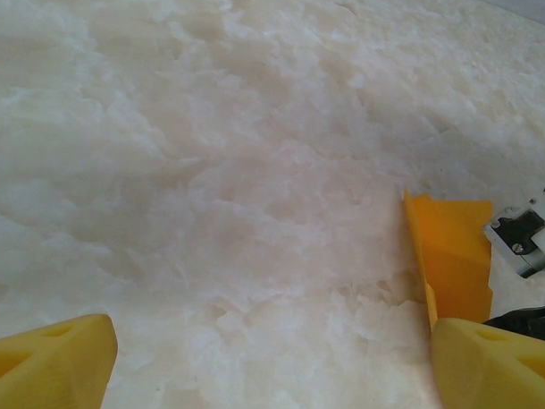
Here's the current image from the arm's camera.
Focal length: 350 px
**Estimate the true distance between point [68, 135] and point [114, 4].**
approx. 12.8 centimeters

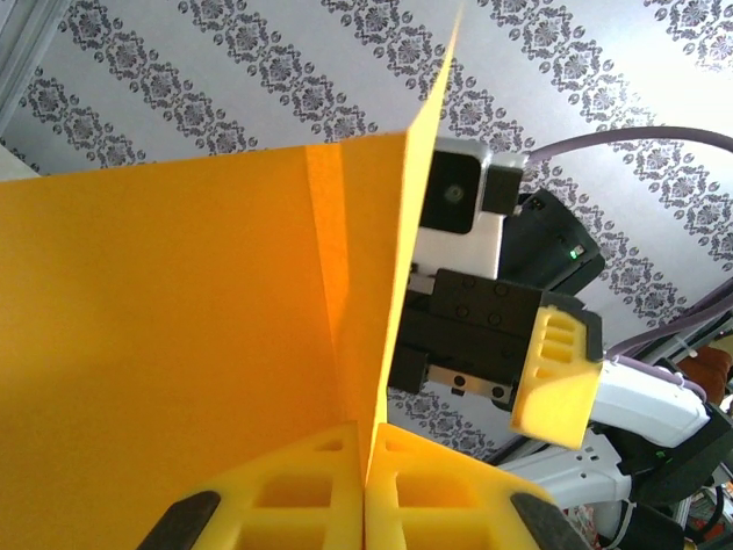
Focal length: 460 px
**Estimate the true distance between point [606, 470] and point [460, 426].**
approx. 38.8 centimeters

